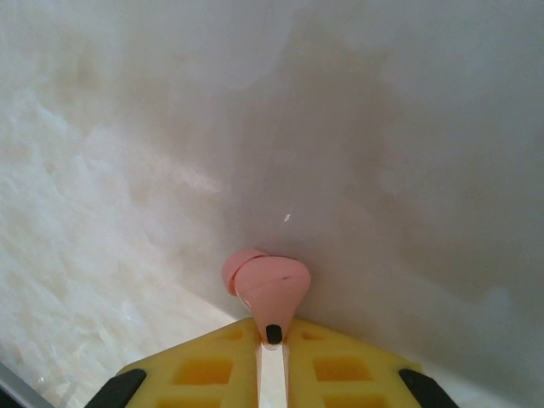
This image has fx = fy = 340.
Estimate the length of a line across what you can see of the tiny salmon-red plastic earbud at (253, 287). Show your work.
Actual span ≈ 2.3 cm
Opposite edges: (221, 271), (296, 310)
Span in the image = √((296 - 221)² + (310 - 271)²) = 85 px
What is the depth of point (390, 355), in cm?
6.8
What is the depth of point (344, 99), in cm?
6.5
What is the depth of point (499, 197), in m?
0.059
